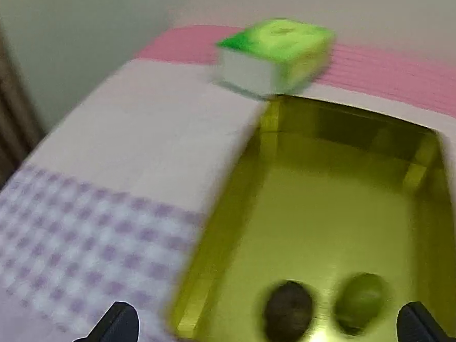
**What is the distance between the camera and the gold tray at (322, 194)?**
28.3 centimetres

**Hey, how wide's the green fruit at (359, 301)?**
4.5 centimetres

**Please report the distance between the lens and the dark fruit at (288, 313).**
19.1 centimetres

